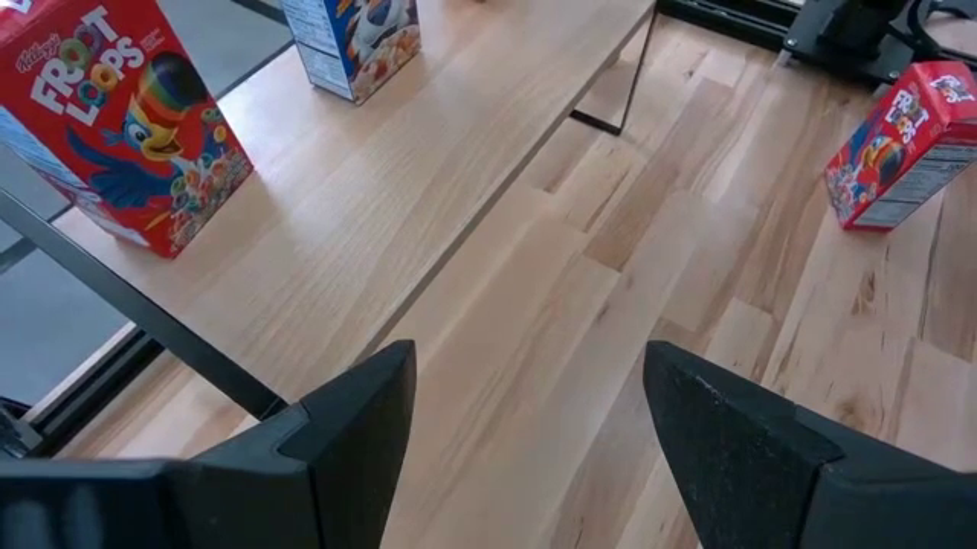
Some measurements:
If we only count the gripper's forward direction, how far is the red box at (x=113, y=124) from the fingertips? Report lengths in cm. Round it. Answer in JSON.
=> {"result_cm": 12}
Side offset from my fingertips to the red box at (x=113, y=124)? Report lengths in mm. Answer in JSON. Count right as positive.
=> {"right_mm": -170}
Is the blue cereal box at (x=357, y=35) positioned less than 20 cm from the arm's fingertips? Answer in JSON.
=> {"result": false}
